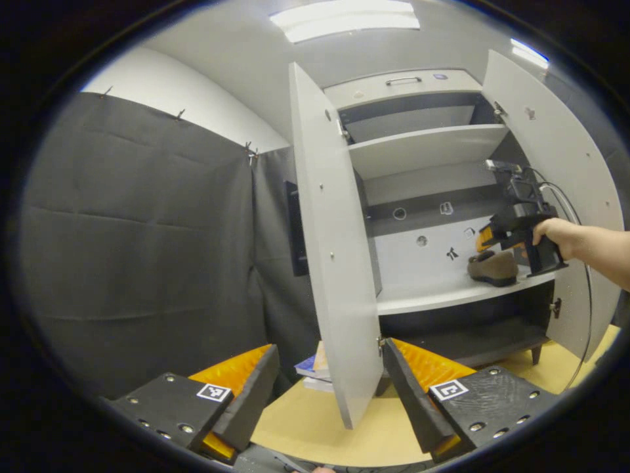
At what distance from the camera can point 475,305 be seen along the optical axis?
493mm

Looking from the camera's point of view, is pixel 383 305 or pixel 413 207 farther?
pixel 413 207

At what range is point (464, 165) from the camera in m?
0.56

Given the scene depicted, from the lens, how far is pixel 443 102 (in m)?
0.42

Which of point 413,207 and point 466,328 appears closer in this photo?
point 466,328

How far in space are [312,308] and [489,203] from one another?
3.441 feet

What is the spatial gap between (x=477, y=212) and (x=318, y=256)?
62.8 centimetres

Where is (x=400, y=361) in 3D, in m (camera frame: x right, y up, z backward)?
(0.048, -0.082, -0.093)

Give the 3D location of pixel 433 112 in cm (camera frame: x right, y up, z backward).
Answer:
(38.1, 47.1, -49.2)

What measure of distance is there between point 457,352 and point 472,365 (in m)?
0.07

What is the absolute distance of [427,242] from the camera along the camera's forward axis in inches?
24.91

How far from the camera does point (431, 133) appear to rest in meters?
0.41

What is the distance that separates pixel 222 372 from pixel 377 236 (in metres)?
0.71

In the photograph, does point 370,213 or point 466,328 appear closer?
point 466,328

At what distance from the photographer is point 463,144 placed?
1.410 ft

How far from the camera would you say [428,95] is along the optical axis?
410mm

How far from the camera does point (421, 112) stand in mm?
511

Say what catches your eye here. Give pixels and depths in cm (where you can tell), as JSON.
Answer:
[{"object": "shoe cabinet", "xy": [430, 151], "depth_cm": 51.4}, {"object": "floor", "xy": [325, 420]}]
